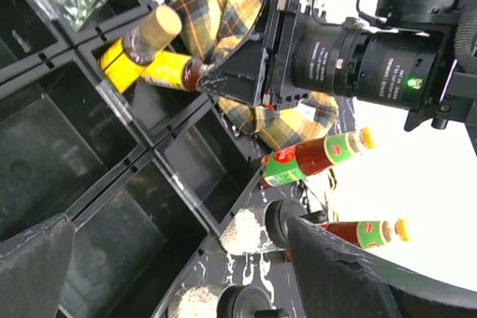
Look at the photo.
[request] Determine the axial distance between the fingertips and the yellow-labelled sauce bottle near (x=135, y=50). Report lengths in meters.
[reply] Something like 0.235 meters.
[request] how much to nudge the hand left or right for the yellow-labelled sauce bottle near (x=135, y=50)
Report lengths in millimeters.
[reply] I'd say 50 millimeters to the left.
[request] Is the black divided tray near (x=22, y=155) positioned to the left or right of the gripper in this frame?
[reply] Should be left.
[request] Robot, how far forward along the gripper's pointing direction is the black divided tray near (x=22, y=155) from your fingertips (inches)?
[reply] Estimated 6.8 inches.
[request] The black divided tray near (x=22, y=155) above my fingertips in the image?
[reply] Yes.
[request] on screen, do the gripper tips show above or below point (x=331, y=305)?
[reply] The gripper tips appear above point (x=331, y=305) in the photo.
